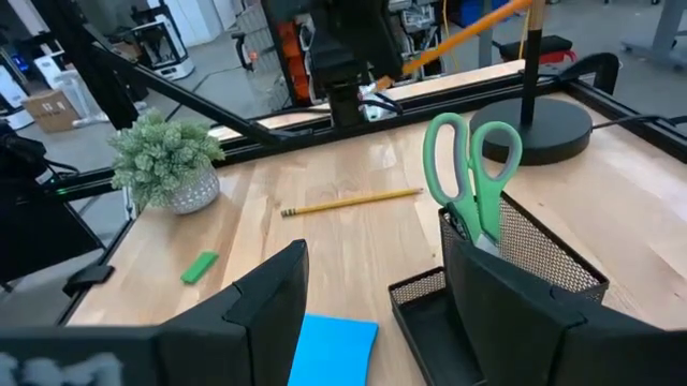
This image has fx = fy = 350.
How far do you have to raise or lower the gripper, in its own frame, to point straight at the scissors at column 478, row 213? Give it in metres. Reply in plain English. The TCP, moving up or down in the gripper's frame to center on the scissors at column 478, row 213, needs to go 0.047 m down.
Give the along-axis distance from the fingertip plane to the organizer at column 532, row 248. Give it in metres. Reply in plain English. Only counting the approach direction, the organizer at column 532, row 248 is forward of the fingertip plane by 0.121 m.
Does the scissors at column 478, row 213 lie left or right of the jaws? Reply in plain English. The scissors at column 478, row 213 lies to the gripper's right.
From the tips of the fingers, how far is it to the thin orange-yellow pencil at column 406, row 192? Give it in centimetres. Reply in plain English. The Euclidean distance from the gripper fingertips to the thin orange-yellow pencil at column 406, row 192 is 34.7 cm.
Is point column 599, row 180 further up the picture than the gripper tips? Yes.
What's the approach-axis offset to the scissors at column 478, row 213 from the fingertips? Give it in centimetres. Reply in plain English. To be level with the scissors at column 478, row 213, the gripper must still advance 13.9 cm.
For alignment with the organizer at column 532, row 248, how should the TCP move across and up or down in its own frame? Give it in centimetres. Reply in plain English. To center the organizer at column 532, row 248 on the tool axis, the gripper moves 12.2 cm to the right and 6.5 cm down.
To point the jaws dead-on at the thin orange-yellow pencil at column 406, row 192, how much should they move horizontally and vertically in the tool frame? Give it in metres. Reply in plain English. To center the thin orange-yellow pencil at column 406, row 192 on the tool axis, the gripper moves 0.068 m to the right and 0.098 m down.
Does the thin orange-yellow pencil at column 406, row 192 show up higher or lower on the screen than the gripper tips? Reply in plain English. The thin orange-yellow pencil at column 406, row 192 is higher in the camera image.
